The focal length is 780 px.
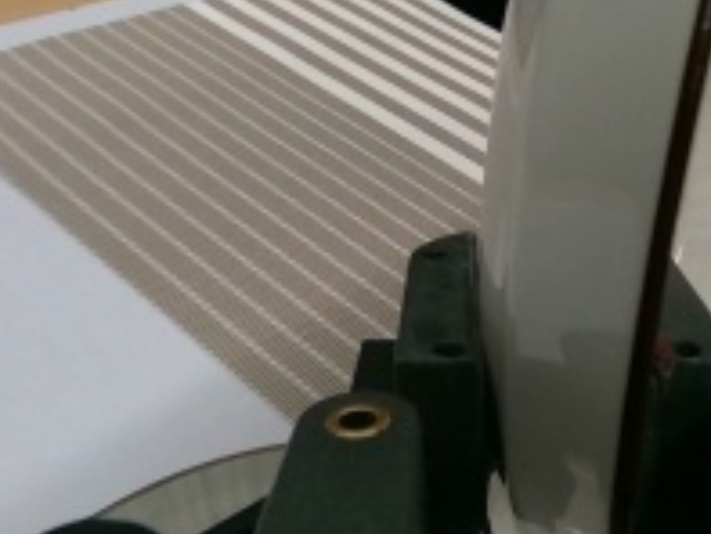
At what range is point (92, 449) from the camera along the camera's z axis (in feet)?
0.768

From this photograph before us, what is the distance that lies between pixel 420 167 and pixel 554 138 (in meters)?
0.291

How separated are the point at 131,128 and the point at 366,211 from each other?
110mm

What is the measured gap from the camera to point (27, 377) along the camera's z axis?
0.251 meters

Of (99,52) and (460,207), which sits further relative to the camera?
(99,52)

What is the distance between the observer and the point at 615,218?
64mm

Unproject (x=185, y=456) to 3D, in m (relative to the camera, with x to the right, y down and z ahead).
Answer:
(-0.048, 0.055, 0.235)

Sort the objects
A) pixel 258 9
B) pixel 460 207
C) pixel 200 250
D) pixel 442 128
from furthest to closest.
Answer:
pixel 258 9, pixel 442 128, pixel 460 207, pixel 200 250

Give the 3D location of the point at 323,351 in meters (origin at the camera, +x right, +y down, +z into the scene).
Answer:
(-0.010, 0.029, 0.269)

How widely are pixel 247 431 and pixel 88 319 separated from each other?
70mm

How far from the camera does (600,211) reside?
0.210 ft

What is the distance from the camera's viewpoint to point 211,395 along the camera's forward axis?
0.252 m

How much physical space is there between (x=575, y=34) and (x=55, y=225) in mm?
271

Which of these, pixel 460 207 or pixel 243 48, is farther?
pixel 243 48

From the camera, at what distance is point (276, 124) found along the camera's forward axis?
36.7 centimetres

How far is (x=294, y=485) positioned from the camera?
66 mm

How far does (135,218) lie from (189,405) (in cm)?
9.3

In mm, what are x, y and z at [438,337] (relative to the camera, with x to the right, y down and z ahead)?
(9, 7, 83)

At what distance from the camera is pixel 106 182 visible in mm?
323

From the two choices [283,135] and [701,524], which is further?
[283,135]

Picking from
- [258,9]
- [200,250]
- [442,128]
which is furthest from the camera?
[258,9]

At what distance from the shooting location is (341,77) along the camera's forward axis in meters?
0.406

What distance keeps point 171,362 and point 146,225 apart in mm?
68
